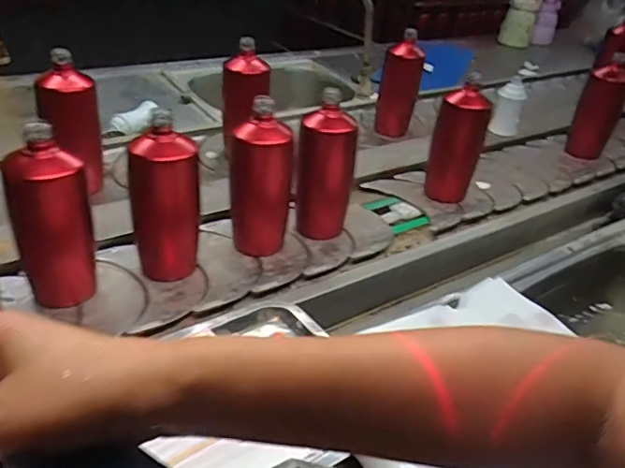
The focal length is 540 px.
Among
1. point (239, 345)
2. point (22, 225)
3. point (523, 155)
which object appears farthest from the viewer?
point (523, 155)

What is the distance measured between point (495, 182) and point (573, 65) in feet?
5.82

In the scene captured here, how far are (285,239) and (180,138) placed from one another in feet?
0.75

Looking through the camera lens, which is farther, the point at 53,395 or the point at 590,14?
the point at 590,14

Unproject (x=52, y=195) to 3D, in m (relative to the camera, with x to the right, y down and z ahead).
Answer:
(-0.269, -0.040, 0.558)

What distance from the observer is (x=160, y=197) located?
24.65 inches

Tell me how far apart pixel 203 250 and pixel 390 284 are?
1.096 ft

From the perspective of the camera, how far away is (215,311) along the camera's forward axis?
629mm

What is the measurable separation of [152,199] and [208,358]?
42.0cm

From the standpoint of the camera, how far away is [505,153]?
110.5cm

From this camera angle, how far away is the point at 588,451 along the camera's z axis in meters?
0.26

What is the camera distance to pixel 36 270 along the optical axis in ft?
1.94

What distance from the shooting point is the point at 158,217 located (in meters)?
0.64

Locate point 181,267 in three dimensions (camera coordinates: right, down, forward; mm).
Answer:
(-166, 42, 679)

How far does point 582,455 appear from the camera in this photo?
0.865ft

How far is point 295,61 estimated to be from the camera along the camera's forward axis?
170.2 cm

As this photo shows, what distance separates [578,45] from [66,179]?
2267 mm

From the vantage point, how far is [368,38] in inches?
54.51

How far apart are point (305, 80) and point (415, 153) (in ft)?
2.17

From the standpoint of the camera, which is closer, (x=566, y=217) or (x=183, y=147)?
(x=183, y=147)

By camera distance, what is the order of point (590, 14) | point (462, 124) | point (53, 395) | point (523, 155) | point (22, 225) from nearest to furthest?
point (53, 395), point (22, 225), point (462, 124), point (523, 155), point (590, 14)

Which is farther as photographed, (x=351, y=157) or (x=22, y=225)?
(x=351, y=157)

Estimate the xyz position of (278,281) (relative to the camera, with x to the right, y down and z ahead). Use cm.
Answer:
(-4.3, 6.0, 67.9)
